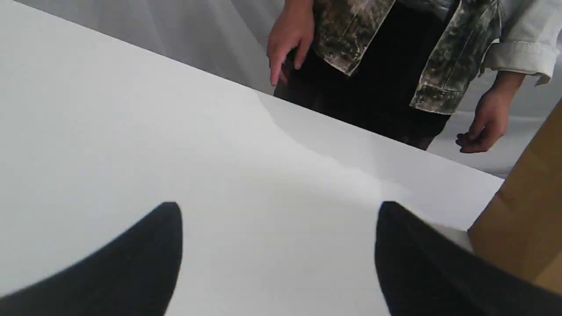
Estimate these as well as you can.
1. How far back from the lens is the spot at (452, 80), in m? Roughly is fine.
approximately 0.71 metres
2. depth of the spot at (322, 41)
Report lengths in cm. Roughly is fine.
approximately 72 centimetres
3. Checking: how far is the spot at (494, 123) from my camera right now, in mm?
approximately 624 millimetres
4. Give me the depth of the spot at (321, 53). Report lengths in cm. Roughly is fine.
approximately 72 centimetres
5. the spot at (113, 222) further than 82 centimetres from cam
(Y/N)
N
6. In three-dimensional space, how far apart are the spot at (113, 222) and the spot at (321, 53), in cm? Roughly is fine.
approximately 50 centimetres
